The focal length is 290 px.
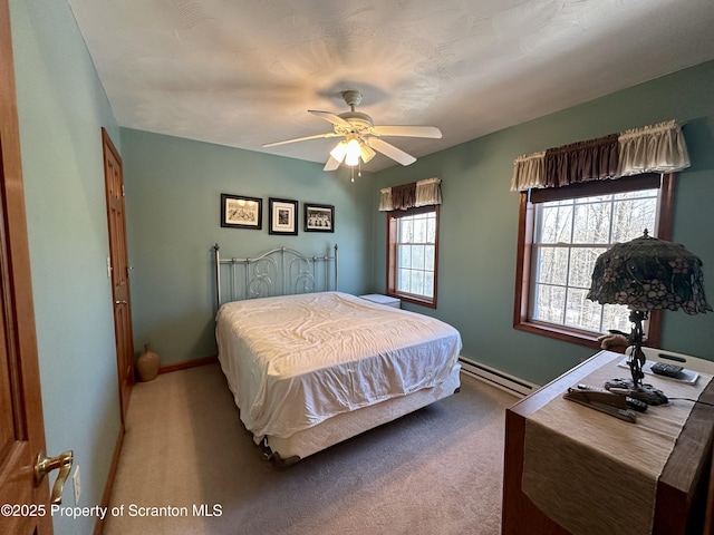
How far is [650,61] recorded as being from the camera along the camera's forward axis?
6.09 ft

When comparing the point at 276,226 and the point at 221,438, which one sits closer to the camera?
the point at 221,438

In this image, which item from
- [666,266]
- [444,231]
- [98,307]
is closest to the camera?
[666,266]

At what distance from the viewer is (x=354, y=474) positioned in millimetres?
1863

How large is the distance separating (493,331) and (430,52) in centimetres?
261

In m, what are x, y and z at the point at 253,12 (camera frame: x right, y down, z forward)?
(-0.54, -1.33, 1.51)

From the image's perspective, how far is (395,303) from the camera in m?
4.23

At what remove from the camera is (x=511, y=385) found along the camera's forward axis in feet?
9.53

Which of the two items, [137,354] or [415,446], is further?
[137,354]

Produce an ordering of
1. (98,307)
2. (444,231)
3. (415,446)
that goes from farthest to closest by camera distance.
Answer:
(444,231) > (415,446) > (98,307)

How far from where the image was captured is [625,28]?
1.59m

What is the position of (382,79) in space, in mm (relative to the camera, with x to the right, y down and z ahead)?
(182, -1366, 2102)

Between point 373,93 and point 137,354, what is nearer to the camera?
point 373,93

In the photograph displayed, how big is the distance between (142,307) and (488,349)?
380cm

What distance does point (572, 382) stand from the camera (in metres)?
1.37

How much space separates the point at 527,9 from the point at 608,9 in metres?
0.41

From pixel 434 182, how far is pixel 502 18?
210cm

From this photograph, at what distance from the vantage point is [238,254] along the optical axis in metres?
3.67

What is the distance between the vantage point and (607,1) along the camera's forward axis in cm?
142

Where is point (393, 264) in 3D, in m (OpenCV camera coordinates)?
(0.57, -0.04, 4.56)

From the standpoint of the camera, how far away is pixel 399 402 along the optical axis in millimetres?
2197

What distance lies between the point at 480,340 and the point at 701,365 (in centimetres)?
178

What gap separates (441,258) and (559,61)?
2173 millimetres
